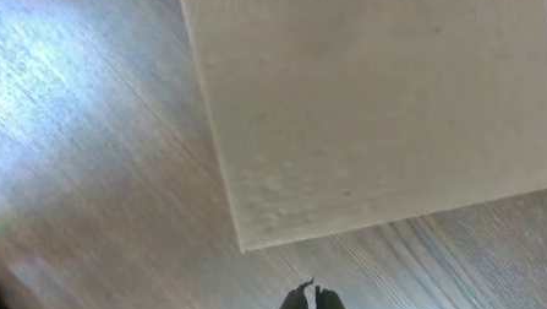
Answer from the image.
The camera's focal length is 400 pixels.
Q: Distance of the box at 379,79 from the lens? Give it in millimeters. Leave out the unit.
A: 144
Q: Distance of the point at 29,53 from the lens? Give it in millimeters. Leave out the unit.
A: 338
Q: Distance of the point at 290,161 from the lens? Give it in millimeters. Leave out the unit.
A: 150
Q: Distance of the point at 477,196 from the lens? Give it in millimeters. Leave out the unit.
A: 146
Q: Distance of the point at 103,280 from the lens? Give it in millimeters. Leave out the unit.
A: 357
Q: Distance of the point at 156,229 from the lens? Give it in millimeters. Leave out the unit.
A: 332
